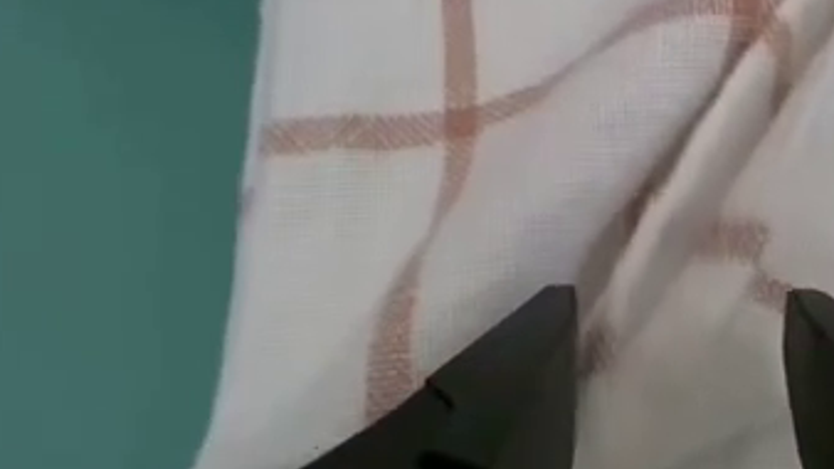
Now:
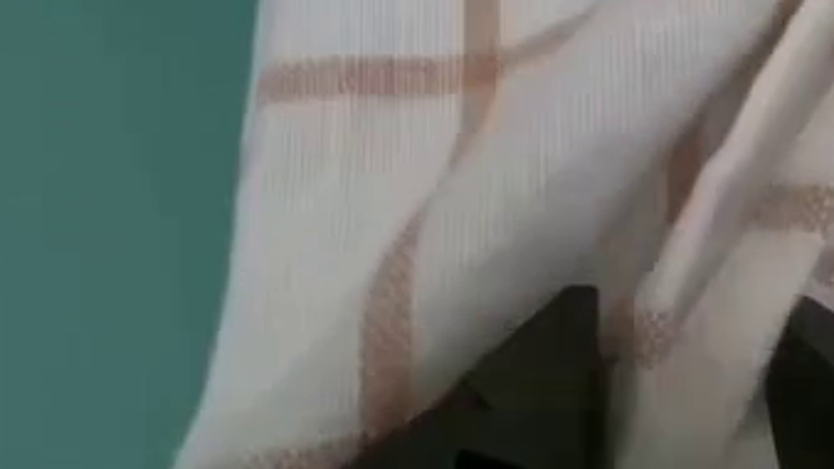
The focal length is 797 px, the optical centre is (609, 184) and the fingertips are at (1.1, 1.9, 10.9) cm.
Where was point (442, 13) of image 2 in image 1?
[426, 74]
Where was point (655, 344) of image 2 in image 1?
[607, 362]
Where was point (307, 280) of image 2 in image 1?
[307, 309]
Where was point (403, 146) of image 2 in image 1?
[394, 193]
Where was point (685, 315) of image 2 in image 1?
[635, 336]
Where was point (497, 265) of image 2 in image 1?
[479, 296]
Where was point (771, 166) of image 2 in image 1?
[711, 205]
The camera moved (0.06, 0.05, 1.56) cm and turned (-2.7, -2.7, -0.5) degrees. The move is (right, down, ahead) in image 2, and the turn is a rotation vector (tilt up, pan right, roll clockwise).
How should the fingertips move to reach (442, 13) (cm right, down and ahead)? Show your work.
In image 1: (426, 74)
Lens distortion: small
Without the rotation = (426, 74) rotated by (2.7, 2.7, 0.5) degrees = (465, 35)
Parallax in x = 465 - 442 = 23 px
Pixels from centre = 465 - 609 = -144 px
Depth = (focal length * move right - pixels from centre * move ahead) / parallax = (797 * 0.06 - (-144) * 1.56) / 23 = (47.82 - (-224.64)) / 23 = 272.46 / 23 = 11.8 cm
Right of the camera = (x - centre x) * depth / focal length = (442 - 609) * 11.8 / 797 = -2.5 cm
Down from the camera = (y - centre y) * depth / focal length = (13 - 184) * 11.8 / 797 = -2.5 cm
Offset = (right, down, depth) - fingertips = (-2.5, -2.5, 11.8) - (1.1, 1.9, 10.9) = (-3.6, -4.4, 0.9) cm
Between the fingers? no
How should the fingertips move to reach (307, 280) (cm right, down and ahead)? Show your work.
In image 1: (307, 309)
Lens distortion: small
Without the rotation = (307, 309) rotated by (2.7, 2.7, 0.5) degrees = (350, 267)
Parallax in x = 350 - 307 = 43 px
Pixels from centre = 350 - 609 = -259 px
Depth = (focal length * move right - pixels from centre * move ahead) / parallax = (797 * 0.06 - (-259) * 1.56) / 43 = (47.82 - (-404.04)) / 43 = 451.86 / 43 = 10.5 cm
Right of the camera = (x - centre x) * depth / focal length = (307 - 609) * 10.5 / 797 = -4.0 cm
Down from the camera = (y - centre y) * depth / focal length = (280 - 184) * 10.5 / 797 = 1.3 cm
Offset = (right, down, depth) - fingertips = (-4.0, 1.3, 10.5) - (1.1, 1.9, 10.9) = (-5.1, -0.6, -0.4) cm
Between the fingers? no
